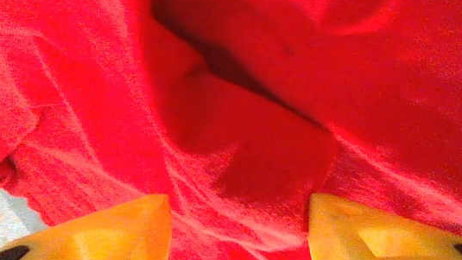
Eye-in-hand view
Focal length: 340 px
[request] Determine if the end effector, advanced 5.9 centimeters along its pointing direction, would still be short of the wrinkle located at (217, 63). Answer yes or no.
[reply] no
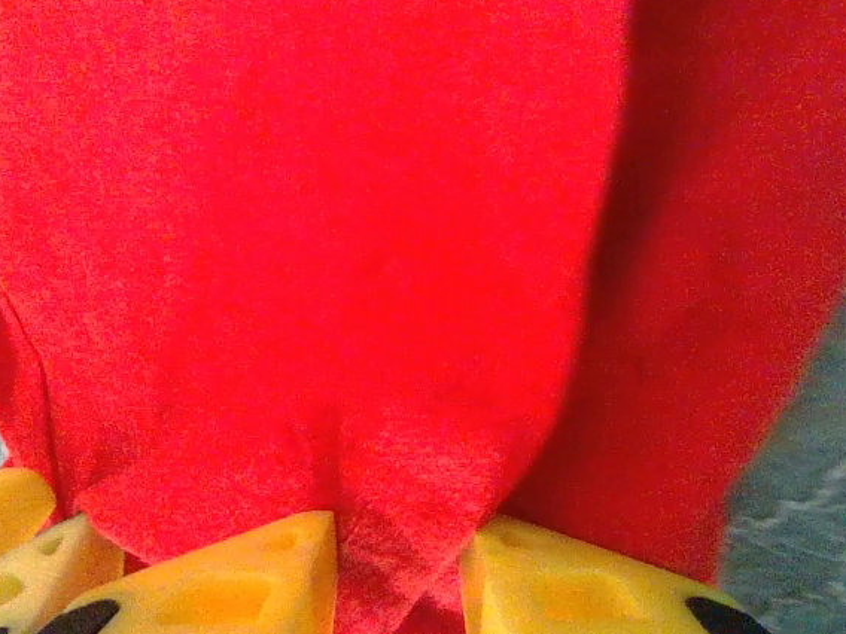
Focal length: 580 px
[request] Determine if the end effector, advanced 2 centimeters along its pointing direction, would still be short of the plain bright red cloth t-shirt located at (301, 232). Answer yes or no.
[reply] yes
